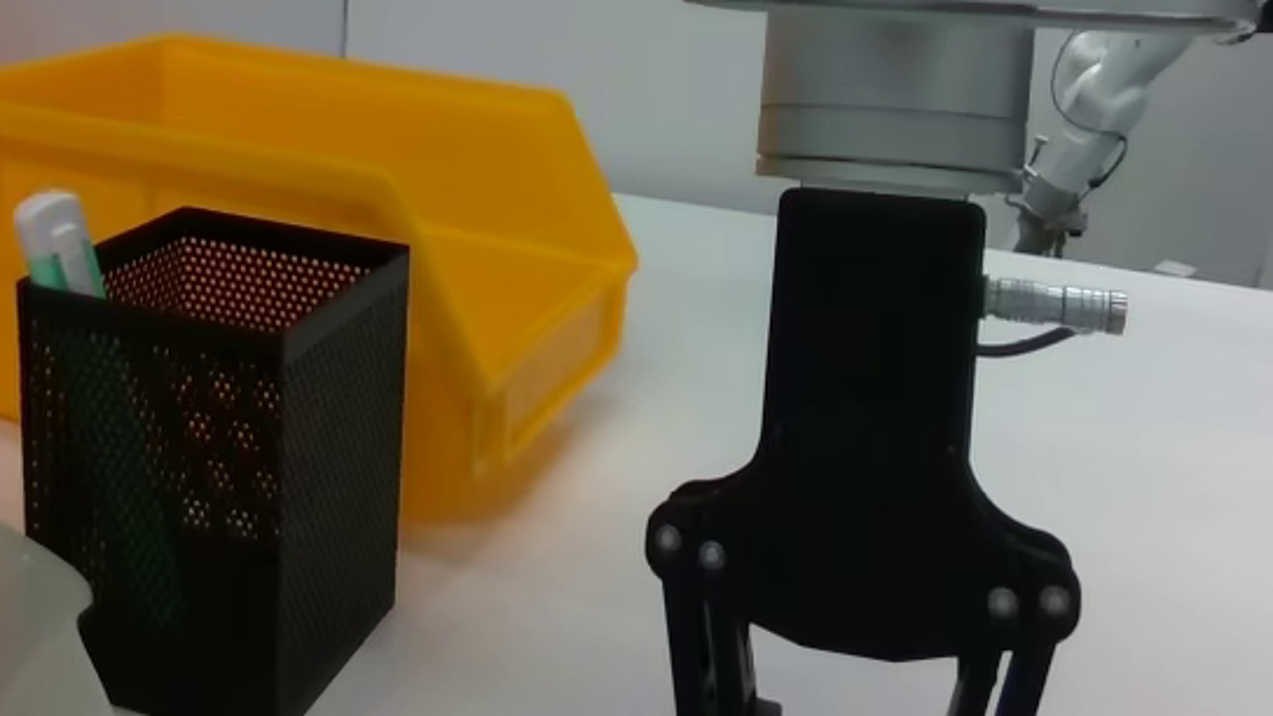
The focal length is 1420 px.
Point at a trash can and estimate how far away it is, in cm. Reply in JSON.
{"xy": [331, 483], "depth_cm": 35.9}
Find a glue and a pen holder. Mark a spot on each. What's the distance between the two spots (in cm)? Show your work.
Glue: pixel (62, 249), depth ≈ 34.0 cm
Pen holder: pixel (211, 473), depth ≈ 33.7 cm
Difference in the image plane ≈ 6.4 cm
Depth difference = 34.0 - 33.7 = 0.3 cm
Distance = √(difference in the image plane² + depth difference²) = √(6.4² + 0.3²) = 6.4 cm
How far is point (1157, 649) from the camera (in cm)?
42.0
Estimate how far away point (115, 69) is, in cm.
56.6
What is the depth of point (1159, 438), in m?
0.563
